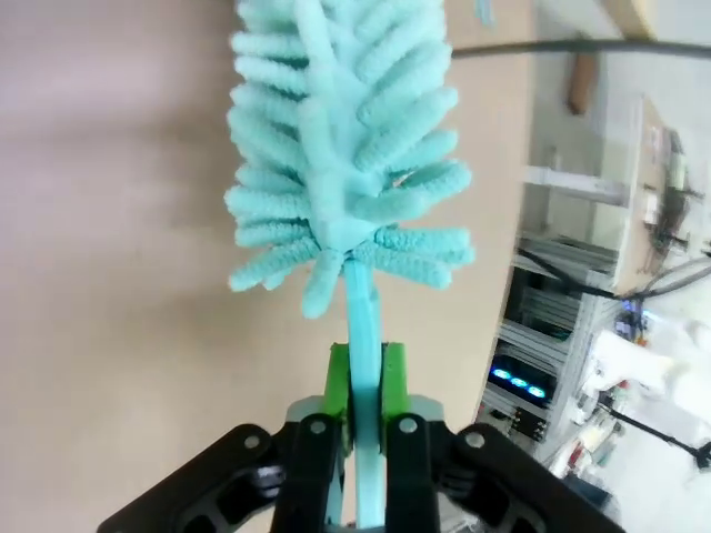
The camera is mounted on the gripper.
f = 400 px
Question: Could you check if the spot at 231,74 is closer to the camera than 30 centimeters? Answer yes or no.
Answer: Yes.

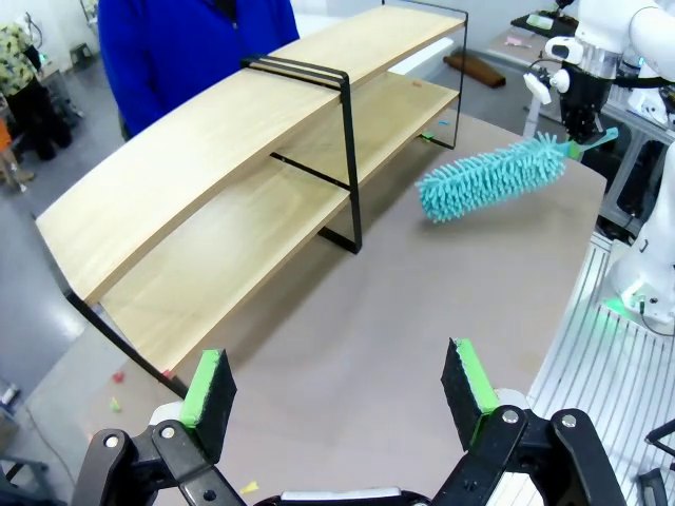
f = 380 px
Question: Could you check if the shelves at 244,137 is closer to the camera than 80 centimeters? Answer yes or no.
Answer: Yes.

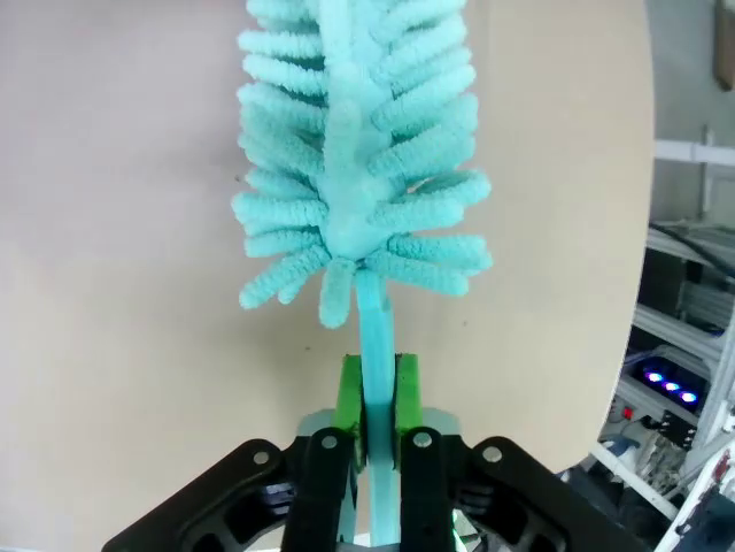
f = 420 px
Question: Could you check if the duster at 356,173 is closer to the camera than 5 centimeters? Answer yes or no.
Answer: No.

